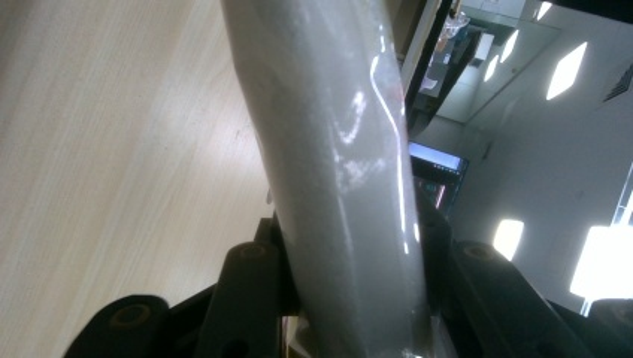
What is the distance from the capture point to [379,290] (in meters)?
0.07

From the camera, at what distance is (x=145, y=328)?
0.06 m

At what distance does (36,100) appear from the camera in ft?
0.48

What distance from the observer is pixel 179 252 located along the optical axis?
0.32 m

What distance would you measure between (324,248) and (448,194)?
352.8 cm

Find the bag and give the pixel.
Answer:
[339, 163]

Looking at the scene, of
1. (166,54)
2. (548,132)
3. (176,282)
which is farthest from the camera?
(548,132)

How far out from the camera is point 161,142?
0.24 meters

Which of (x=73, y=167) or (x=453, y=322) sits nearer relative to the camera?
(x=453, y=322)

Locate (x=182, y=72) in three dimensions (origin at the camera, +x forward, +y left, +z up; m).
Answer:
(0.233, 0.096, 0.077)

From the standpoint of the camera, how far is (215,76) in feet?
0.90

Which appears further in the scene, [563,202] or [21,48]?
[563,202]

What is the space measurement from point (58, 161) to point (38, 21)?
67 mm

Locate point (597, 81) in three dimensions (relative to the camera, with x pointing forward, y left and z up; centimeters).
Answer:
(313.3, -274.1, 95.0)

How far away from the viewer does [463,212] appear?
3.81m

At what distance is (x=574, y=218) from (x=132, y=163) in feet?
11.92

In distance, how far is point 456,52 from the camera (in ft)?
9.17

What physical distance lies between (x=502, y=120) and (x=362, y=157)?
4.38m
